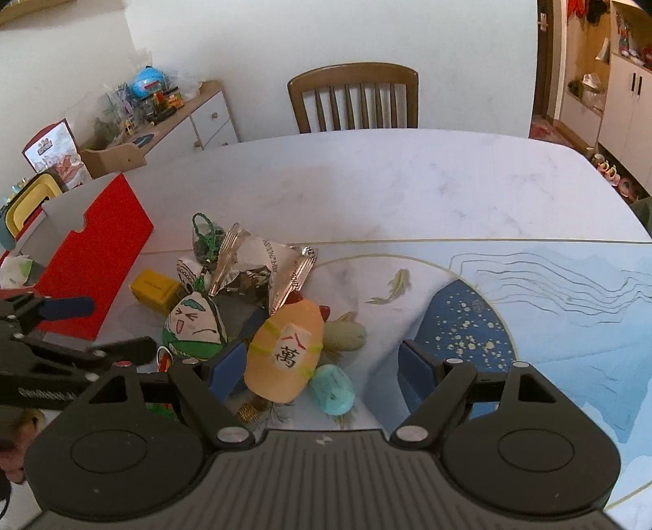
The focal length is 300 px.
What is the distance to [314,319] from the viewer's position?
202 mm

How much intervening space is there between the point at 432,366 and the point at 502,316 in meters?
0.182

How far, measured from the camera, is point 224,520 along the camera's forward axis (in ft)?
0.109

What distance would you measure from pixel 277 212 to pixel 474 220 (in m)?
0.242

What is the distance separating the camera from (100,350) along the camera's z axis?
0.449 feet

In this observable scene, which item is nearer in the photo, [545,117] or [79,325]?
[79,325]

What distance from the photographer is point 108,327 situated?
11.83 inches

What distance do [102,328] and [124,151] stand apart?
537 millimetres

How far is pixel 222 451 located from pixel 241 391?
0.638 feet

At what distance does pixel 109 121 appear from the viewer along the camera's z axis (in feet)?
2.362

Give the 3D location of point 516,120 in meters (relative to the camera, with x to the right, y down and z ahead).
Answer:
(0.806, -0.629, 0.965)

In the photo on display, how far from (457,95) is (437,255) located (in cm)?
102.1

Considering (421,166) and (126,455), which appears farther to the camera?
(421,166)

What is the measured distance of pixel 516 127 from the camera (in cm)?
98.5

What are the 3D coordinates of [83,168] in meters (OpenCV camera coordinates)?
(-0.588, -0.256, 0.549)

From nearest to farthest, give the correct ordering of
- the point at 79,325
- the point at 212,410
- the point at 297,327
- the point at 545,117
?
the point at 212,410 → the point at 297,327 → the point at 79,325 → the point at 545,117

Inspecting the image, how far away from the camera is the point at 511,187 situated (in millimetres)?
345

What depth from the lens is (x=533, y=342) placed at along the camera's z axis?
0.210 meters

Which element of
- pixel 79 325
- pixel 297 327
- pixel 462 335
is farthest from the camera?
pixel 79 325

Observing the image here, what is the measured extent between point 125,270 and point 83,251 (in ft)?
0.261

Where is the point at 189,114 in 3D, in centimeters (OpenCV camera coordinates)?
(-42.4, -50.6, 81.9)

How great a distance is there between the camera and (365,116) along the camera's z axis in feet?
3.259

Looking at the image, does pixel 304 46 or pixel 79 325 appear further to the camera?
pixel 304 46
